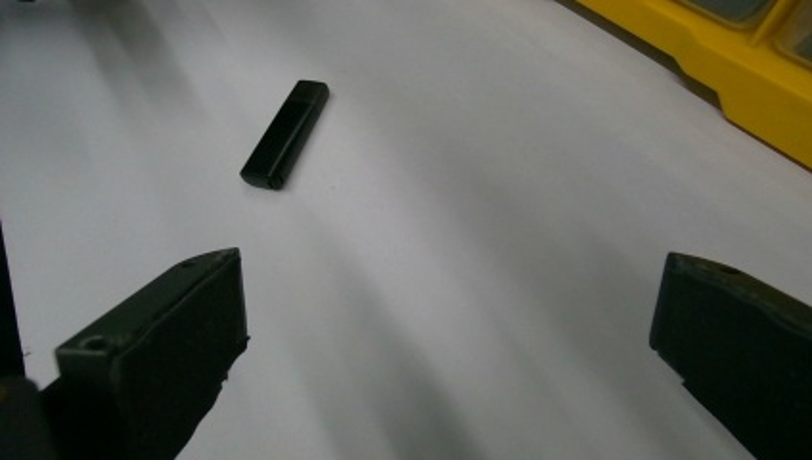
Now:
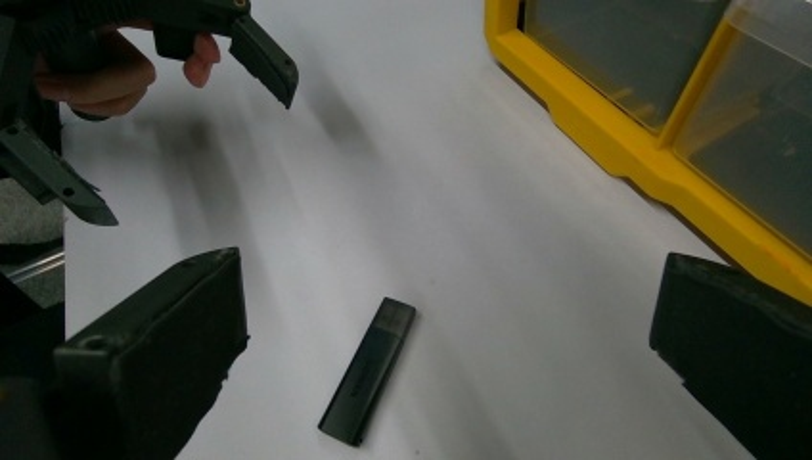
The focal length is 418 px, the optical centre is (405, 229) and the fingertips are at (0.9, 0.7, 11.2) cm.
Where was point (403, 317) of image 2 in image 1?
[315, 91]
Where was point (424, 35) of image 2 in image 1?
out of view
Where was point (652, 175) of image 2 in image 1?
out of view
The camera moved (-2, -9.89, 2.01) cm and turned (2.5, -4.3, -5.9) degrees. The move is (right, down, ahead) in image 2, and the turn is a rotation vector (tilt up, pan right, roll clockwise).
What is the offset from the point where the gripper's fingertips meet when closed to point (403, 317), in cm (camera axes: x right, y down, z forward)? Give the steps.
Same point in image 1: (315, 91)
Lens distortion: small
Corrected for the turn = (315, 91) rotated by (-2.5, 4.3, 5.9) degrees = (362, 106)
Shift in y = 106 − 317 = -211 px
Pixels from centre = 106 − 229 = -123 px
Depth = (focal length × move down − pixels from centre × move ahead) ÷ shift = (418 × (-9.89) − (-123) × 2.01) ÷ (-211) = (-4134.02 − (-247.23)) ÷ (-211) = -3886.79 ÷ (-211) = 18.4 cm
Right of the camera = (x − centre x) × depth ÷ focal length = (403 − 405) × 18.4 ÷ 418 = -0.1 cm
Down from the camera = (y − centre y) × depth ÷ focal length = (317 − 229) × 18.4 ÷ 418 = 3.9 cm
From the fingertips = (right, down, depth) − fingertips = (-0.1, 3.9, 18.4) − (0.9, 0.7, 11.2) = (-1.0, 3.2, 7.2) cm
Between the fingers? no
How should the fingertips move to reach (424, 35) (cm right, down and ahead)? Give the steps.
Same point in image 1: out of view, so can't triangulate
Estimated depth ≈ 31.4 cm
Right of the camera = (x − centre x) × depth ÷ focal length = (424 − 405) × 31.4 ÷ 418 = 1.4 cm
Down from the camera = (y − centre y) × depth ÷ focal length = (35 − 229) × 31.4 ÷ 418 = -14.6 cm
From the fingertips = (right, down, depth) − fingertips = (1.4, -14.6, 31.4) − (0.9, 0.7, 11.2) = (0.5, -15.3, 20.2) cm
Between the fingers? no
